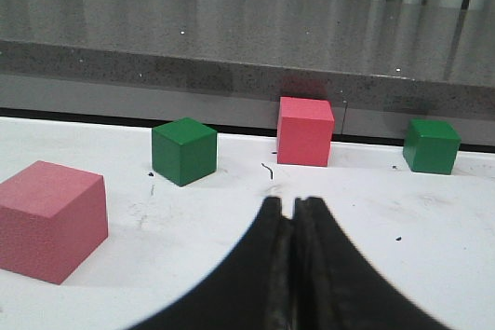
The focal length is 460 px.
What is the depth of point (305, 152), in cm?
51.8
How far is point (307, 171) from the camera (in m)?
0.515
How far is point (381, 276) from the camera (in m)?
0.081
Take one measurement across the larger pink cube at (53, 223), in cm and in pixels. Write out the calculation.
Real span ~ 8.9 cm
Endpoints: (53, 164), (53, 282)
Span in pixels = 282 - 164 = 118 px
